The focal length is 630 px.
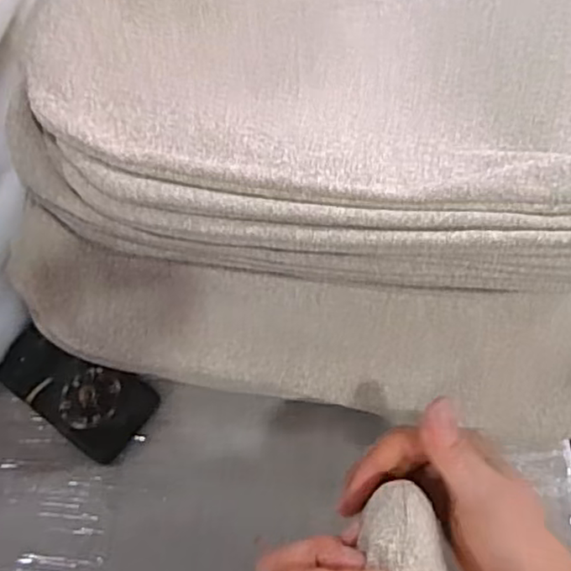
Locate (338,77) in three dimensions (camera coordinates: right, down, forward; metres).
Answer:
(0.038, -0.144, 0.421)

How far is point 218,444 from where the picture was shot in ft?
1.98

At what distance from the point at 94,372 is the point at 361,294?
1.051 feet

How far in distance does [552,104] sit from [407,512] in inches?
9.83

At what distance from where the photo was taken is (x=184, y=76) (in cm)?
40.5

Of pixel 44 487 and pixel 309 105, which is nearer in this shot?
pixel 309 105

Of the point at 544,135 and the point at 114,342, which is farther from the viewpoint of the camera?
the point at 114,342

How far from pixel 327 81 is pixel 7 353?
44.0cm

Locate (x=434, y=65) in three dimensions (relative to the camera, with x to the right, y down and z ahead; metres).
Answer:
(0.103, -0.151, 0.411)

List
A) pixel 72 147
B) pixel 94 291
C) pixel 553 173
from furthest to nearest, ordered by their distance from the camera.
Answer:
pixel 94 291 → pixel 72 147 → pixel 553 173

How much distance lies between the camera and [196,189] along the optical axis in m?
0.34

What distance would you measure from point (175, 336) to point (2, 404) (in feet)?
1.01

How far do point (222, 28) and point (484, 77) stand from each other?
0.599ft

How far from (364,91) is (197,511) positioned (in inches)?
15.66

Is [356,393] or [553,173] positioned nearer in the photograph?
[553,173]

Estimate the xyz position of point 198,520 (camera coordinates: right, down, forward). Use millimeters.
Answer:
(-74, 208, 583)

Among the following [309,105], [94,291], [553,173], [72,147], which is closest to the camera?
[553,173]

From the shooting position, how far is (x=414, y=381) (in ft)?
1.51

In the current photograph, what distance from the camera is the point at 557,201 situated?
0.32 meters

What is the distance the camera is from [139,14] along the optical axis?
0.41 m

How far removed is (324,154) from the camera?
13.87 inches

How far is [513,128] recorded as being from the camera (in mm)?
361

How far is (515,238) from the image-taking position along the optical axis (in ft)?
1.03
